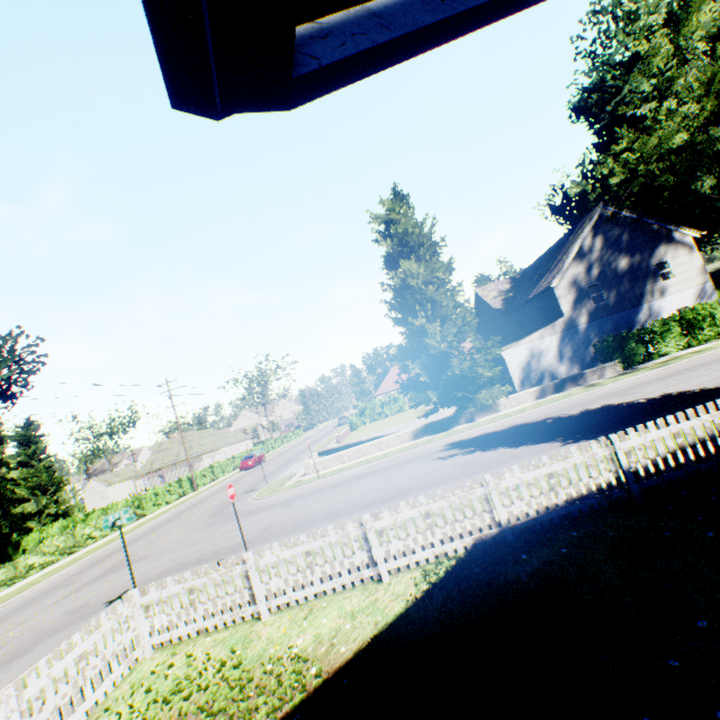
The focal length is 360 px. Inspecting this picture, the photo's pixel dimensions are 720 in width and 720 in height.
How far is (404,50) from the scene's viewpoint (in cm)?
112

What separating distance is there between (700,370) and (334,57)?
2086cm

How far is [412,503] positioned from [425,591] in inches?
58.3

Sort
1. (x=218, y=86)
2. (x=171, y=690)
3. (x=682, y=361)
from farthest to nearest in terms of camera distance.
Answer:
1. (x=682, y=361)
2. (x=171, y=690)
3. (x=218, y=86)

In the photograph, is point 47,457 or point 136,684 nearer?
point 136,684

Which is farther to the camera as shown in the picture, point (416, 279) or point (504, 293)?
point (504, 293)

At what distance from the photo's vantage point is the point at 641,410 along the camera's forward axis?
1268 centimetres

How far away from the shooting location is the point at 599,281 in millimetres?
25703

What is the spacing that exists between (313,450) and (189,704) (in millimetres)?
32881

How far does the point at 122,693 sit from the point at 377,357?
7293 cm

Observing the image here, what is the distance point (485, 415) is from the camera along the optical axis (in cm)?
2202

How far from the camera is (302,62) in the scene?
950mm

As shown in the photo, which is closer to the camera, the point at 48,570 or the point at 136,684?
the point at 136,684

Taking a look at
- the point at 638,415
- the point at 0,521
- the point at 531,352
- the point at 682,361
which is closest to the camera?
the point at 638,415

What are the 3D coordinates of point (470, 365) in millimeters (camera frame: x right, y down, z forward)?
(7022, 321, 22812)

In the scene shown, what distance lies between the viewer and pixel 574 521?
6.77 m

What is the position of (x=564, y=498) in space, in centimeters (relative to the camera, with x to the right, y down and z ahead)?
(436, 297, 769)

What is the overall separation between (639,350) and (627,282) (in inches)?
260

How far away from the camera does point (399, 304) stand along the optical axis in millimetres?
23969

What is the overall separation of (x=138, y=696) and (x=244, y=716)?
2.66 meters

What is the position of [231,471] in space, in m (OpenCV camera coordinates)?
(-16.54, 14.37, 46.22)

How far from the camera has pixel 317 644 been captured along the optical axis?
5.77 meters

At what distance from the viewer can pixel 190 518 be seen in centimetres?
2189
